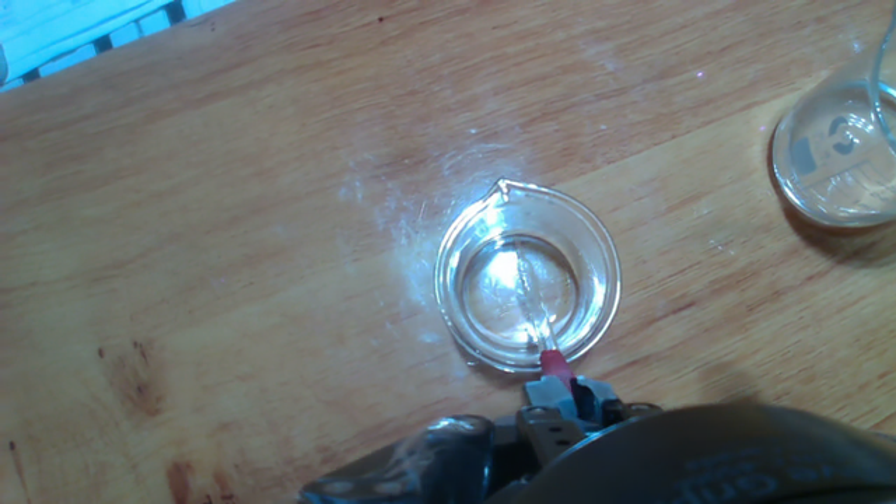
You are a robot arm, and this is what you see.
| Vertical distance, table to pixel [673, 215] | 0.0cm |
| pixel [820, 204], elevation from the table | 1.9cm |
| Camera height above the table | 33.1cm |
